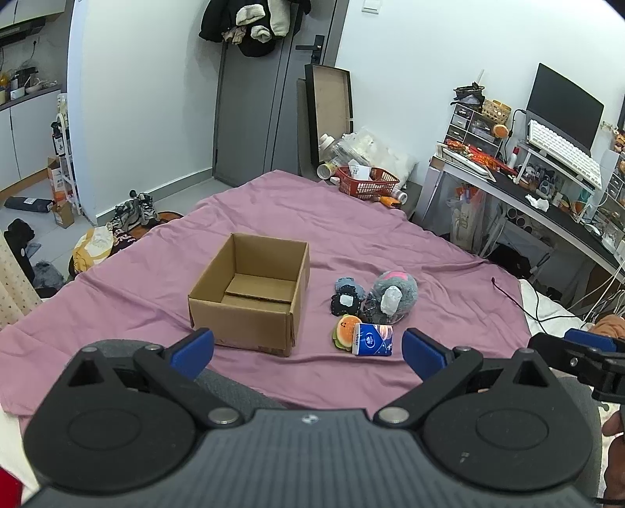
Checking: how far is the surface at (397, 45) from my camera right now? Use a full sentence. In camera coordinates, the surface at (397, 45) has a depth of 97.4 centimetres.
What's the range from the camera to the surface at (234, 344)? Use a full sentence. Along the camera's viewing axis, the surface at (234, 344) is 42.4 centimetres out.
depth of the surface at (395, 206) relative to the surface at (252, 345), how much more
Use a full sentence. The surface at (395, 206) is farther from the camera than the surface at (252, 345) by 54.1 centimetres.
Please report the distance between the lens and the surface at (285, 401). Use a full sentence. Measured from the camera, the surface at (285, 401) is 37.3 centimetres away.
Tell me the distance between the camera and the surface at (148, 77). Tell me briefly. The surface at (148, 77) sits 110.9 centimetres from the camera.
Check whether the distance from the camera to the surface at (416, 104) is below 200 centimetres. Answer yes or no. Yes
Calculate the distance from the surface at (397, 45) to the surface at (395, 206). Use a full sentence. The estimated distance from the surface at (395, 206) to the surface at (397, 45) is 76.0 centimetres.
